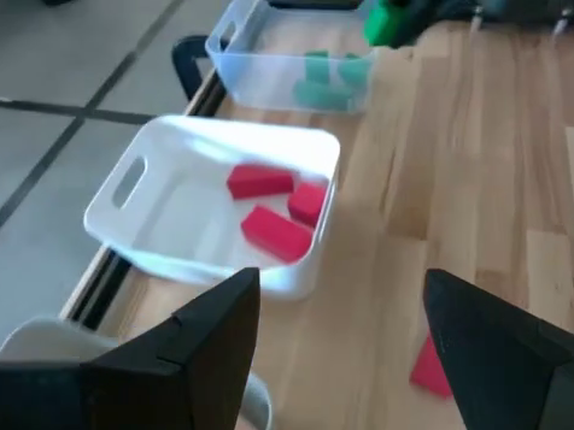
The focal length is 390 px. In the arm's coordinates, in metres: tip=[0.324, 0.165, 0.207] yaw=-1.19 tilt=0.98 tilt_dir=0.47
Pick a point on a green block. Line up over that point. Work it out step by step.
Green block: pixel (317, 96)
Spot straight below the gripper: (367, 422)
Offset right in the picture: about -0.031 m
Offset up in the picture: about 0.345 m
Picture right, in the arm's axes = (cos(yaw), sin(yaw)) = (cos(-1.19), sin(-1.19)) = (0.372, -0.928)
Picture up, in the arm's axes = (-sin(yaw), cos(yaw)) = (0.928, 0.372)
Move = offset right * picture right + offset up * picture up = -0.031 * (0.372, -0.928) + 0.345 * (0.928, 0.372) = (0.309, 0.157) m
Goal = tip + move = (0.324, 0.165) + (0.309, 0.157) = (0.633, 0.322) m
Distance to move = sqrt(0.309^2 + 0.157^2) = 0.347 m
Lined up before moving (within 0.02 m)? 0.347 >= 0.02, so no
